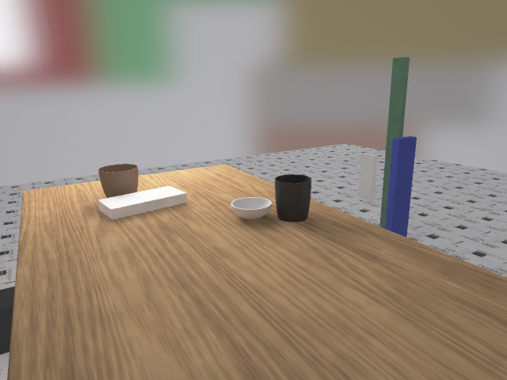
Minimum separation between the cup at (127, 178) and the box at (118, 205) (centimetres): 2.0
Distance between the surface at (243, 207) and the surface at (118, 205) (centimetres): 28.6
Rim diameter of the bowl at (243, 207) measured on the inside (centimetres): 8.5
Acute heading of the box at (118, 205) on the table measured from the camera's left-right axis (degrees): 39
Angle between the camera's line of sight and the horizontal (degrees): 16
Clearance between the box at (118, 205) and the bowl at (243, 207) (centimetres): 15.3
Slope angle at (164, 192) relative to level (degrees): 0
